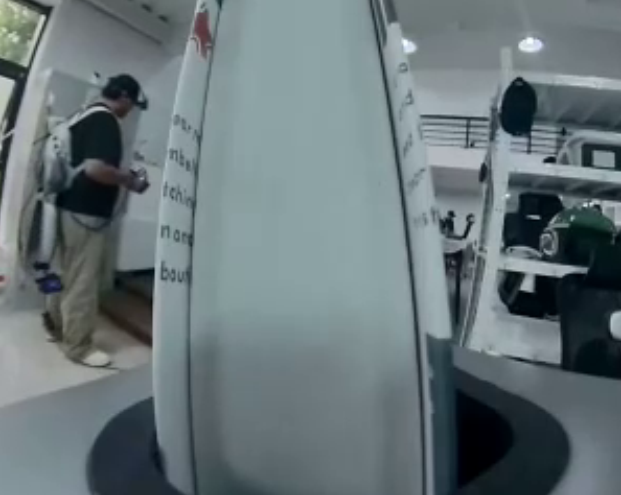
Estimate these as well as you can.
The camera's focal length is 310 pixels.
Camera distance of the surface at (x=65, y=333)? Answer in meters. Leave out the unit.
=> 1.72
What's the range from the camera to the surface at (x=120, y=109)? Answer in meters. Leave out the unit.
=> 1.65
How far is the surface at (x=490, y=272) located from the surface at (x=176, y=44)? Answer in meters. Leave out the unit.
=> 3.66
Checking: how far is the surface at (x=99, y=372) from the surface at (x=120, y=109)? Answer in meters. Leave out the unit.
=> 1.59
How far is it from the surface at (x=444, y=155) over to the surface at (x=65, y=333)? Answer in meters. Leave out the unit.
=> 7.30
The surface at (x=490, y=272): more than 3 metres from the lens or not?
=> Nope
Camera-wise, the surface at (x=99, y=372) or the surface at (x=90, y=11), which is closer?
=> surface at (x=99, y=372)
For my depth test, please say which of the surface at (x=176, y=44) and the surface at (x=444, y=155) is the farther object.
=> surface at (x=444, y=155)
